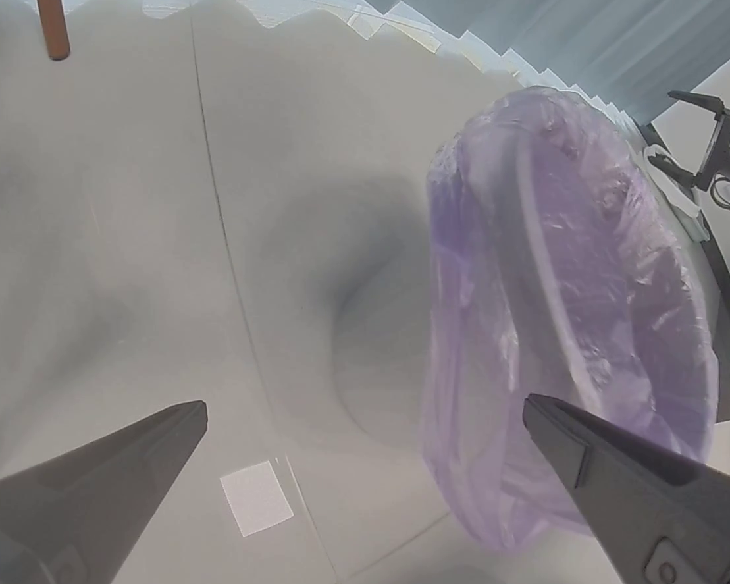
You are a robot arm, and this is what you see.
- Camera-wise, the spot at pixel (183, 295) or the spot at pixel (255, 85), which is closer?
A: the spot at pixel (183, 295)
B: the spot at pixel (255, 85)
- A
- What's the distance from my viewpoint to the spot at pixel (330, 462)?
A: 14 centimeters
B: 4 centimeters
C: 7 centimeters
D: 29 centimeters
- D
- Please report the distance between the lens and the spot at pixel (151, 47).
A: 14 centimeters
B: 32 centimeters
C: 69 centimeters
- B
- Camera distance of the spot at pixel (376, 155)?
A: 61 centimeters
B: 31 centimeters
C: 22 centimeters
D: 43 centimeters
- D
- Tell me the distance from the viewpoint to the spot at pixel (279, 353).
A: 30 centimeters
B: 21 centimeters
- A
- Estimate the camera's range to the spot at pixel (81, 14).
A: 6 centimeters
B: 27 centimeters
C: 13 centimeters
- B
